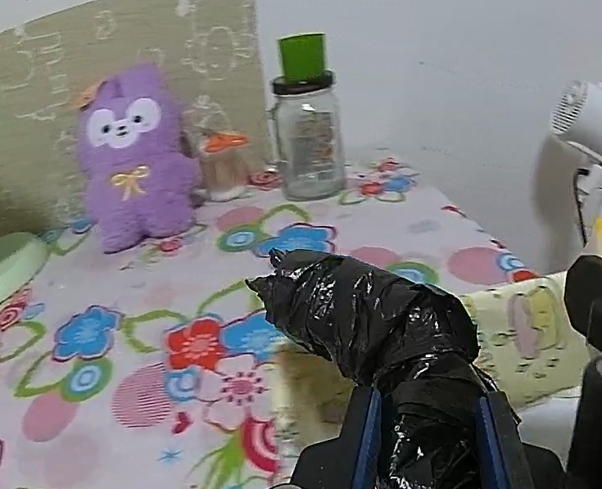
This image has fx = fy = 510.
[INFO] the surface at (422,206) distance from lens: 21.1 inches
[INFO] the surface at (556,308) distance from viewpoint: 9.0 inches
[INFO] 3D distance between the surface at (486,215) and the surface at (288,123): 17.4 inches
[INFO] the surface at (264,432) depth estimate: 12.0 inches
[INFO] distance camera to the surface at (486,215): 32.8 inches
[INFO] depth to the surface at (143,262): 21.0 inches
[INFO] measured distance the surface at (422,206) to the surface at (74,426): 16.0 inches
